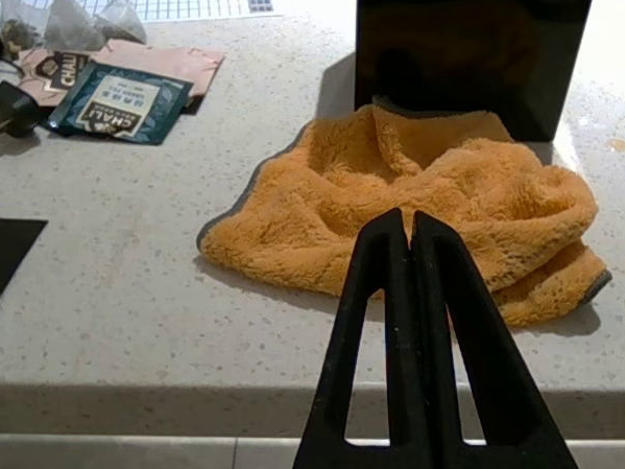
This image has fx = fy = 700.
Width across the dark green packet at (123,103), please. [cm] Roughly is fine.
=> The dark green packet at (123,103): about 7cm.
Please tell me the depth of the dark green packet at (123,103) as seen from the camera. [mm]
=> Looks like 454mm.
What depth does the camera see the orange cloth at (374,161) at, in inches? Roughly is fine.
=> It's about 16in away.
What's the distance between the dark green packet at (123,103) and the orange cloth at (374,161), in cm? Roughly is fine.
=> It's about 18cm.
